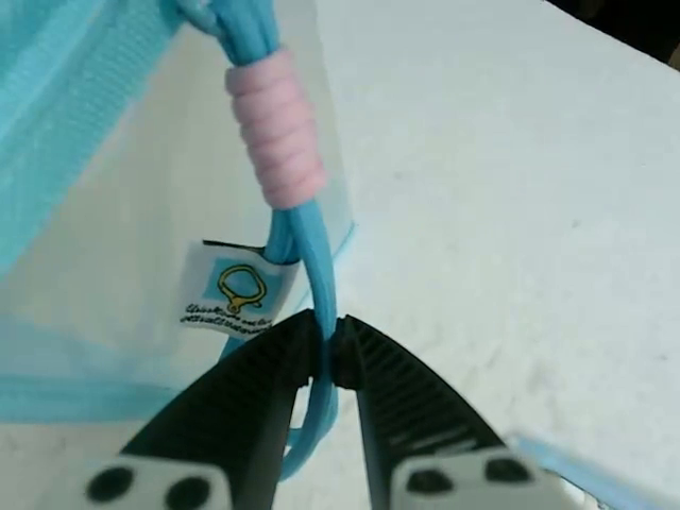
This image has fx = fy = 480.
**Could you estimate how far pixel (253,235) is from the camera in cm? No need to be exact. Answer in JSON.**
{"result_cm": 33}

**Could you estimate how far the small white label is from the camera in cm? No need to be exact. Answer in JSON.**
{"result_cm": 15}

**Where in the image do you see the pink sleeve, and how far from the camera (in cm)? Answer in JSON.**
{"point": [281, 137], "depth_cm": 10}

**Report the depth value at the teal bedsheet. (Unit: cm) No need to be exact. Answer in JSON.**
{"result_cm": null}

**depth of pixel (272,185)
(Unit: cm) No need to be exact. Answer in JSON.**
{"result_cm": 11}

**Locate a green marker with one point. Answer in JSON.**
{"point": null}

